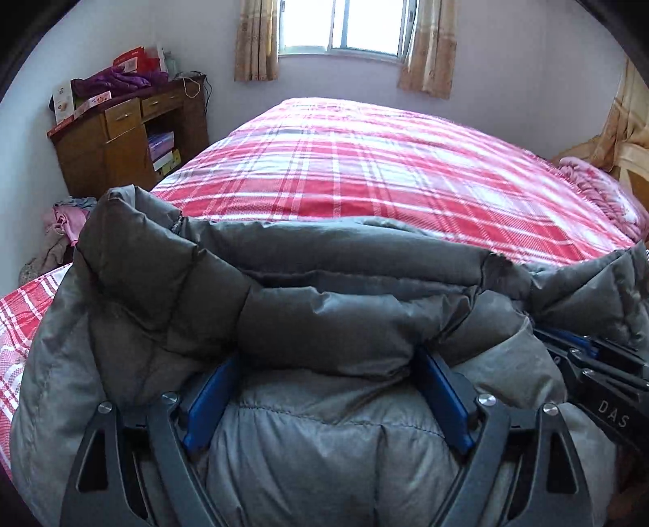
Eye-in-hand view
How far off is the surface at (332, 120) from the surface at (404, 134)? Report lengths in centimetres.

roughly 19.2 cm

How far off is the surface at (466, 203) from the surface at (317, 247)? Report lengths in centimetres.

roughly 27.4 cm

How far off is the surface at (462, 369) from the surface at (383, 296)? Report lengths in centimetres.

roughly 5.1 cm

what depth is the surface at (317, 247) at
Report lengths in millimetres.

roughly 108 mm

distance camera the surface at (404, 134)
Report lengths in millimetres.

roughly 544 mm

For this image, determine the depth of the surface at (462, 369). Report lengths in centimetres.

roughly 9.3 cm

